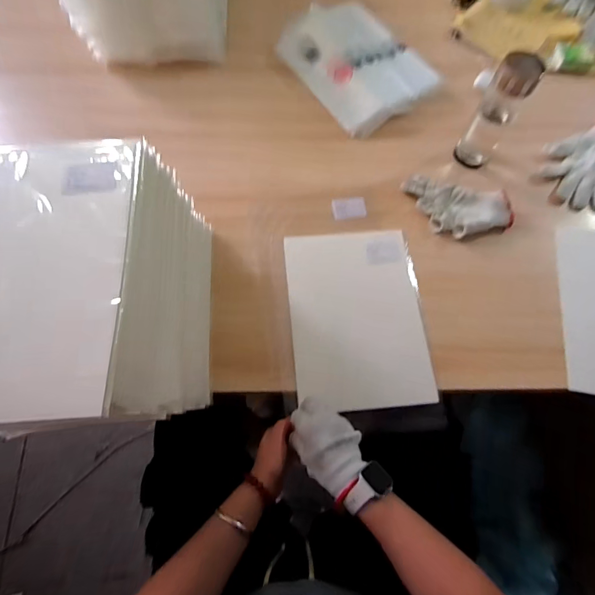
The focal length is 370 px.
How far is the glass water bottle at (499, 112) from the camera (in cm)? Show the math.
Endpoints: (528, 51), (455, 159)
Physical span ≈ 21.7 cm
Apparent span = √((528 − 455)² + (159 − 51)²) = 130 px
Distance from the camera = focal length × physical span / apparent span = 370 × 21.7 / 130 = 61.8 cm
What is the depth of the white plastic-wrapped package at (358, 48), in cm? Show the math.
Endpoints: (310, 6), (404, 112)
Physical span ≈ 29.2 cm
Apparent span = √((404 − 310)² + (112 − 6)²) = 142 px
Distance from the camera = focal length × physical span / apparent span = 370 × 29.2 / 142 = 76.1 cm
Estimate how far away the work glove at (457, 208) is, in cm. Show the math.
Endpoints: (402, 191), (513, 213)
Physical span ≈ 19.6 cm
Apparent span = √((513 − 402)² + (213 − 191)²) = 113 px
Distance from the camera = focal length × physical span / apparent span = 370 × 19.6 / 113 = 64.2 cm
